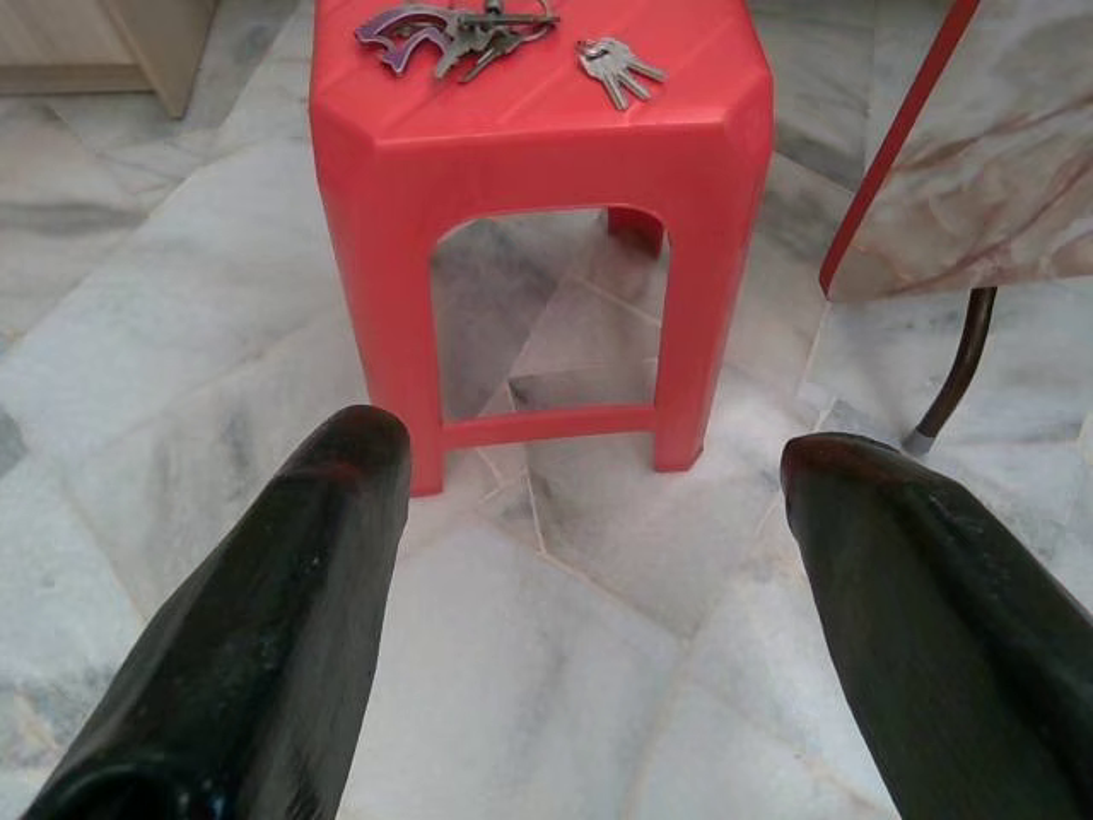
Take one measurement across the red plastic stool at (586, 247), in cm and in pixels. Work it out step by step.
Physical span ~ 26.0 cm
Edge pixels: (335, 247), (745, 247)
Apparent span = 745 - 335 = 410 px
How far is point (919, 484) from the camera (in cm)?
7.5
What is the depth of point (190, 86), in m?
0.98
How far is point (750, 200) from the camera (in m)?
0.42
